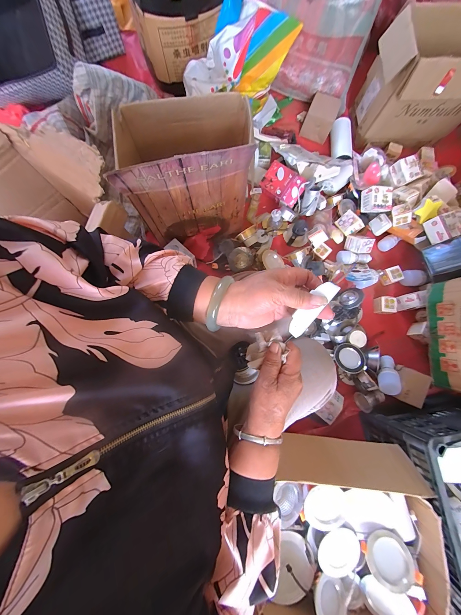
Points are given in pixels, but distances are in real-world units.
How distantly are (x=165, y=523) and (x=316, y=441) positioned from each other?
512mm

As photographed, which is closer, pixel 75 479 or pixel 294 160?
pixel 75 479

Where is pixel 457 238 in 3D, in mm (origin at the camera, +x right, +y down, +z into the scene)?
(736, -225, 753)

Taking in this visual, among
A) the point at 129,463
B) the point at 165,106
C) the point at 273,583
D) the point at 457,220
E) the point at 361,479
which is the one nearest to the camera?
the point at 129,463

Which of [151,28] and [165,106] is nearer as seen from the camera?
[165,106]

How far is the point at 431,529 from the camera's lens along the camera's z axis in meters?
0.531

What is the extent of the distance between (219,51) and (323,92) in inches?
16.88

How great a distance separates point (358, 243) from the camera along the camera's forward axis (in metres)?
0.832

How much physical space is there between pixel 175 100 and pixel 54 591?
81.3 centimetres

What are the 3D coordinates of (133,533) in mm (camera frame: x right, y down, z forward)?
(-65, 153, 157)

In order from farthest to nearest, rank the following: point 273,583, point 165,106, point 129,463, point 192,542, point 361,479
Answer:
point 165,106 → point 361,479 → point 273,583 → point 192,542 → point 129,463

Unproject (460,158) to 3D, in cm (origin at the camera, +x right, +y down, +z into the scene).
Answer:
(103.4, -67.0, 104.3)

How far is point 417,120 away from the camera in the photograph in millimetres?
870

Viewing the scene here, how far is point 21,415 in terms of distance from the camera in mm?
138

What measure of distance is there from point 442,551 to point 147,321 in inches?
31.94

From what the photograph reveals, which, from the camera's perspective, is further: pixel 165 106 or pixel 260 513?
pixel 165 106

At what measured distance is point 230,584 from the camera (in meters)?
0.230

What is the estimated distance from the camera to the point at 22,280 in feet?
0.607

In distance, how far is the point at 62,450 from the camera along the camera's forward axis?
145 mm

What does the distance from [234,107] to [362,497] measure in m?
1.089

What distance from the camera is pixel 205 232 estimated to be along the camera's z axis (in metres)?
0.791

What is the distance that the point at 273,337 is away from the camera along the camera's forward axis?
31.3 cm

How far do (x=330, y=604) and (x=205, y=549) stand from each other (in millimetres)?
583
